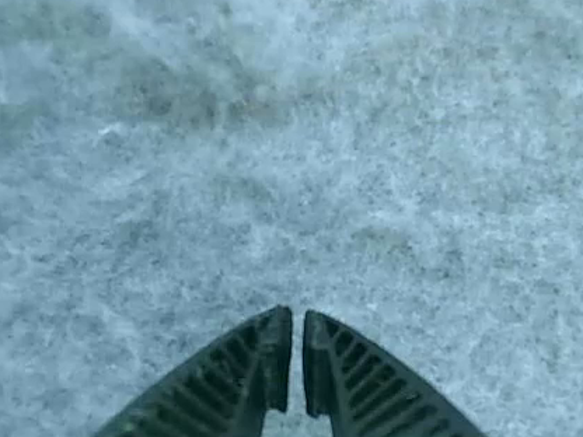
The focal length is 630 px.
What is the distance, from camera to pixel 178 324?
0.134 metres

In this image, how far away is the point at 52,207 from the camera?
0.138 m

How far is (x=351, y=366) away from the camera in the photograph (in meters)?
0.109

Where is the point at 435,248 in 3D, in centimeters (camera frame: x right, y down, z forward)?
(3.1, 0.7, 13.6)

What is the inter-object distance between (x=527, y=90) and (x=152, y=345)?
0.326ft

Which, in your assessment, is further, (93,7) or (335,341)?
(93,7)

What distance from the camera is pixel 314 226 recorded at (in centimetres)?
13.7

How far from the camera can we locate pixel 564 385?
132 mm

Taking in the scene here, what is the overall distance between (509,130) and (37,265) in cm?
10.6

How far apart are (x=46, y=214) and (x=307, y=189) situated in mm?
55

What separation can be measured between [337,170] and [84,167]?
0.177 feet

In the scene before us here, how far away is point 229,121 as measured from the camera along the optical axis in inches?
5.49

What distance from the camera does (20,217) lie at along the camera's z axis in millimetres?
138

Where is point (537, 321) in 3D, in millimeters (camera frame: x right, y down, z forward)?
(53, 22, 134)

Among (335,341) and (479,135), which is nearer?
(335,341)

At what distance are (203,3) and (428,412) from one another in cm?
9.9

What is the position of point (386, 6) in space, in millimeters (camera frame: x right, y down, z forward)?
(22, -48, 142)

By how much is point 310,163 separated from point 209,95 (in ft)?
0.087

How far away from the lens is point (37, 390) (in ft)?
0.436

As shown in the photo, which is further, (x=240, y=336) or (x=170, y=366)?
(x=170, y=366)

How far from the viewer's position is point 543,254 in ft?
0.444
